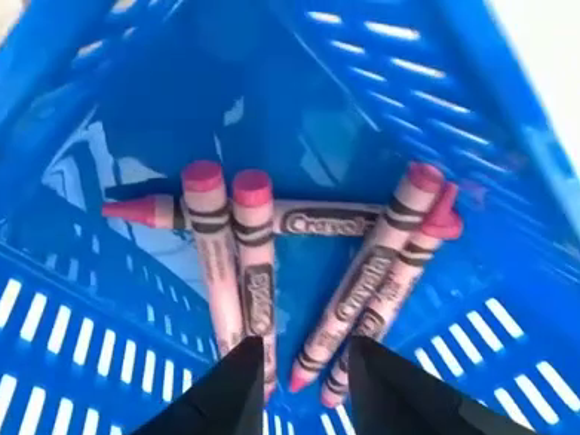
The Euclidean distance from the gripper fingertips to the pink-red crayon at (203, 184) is 2 in.
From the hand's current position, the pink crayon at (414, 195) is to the right.
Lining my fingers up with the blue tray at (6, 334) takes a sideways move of 3 in left.
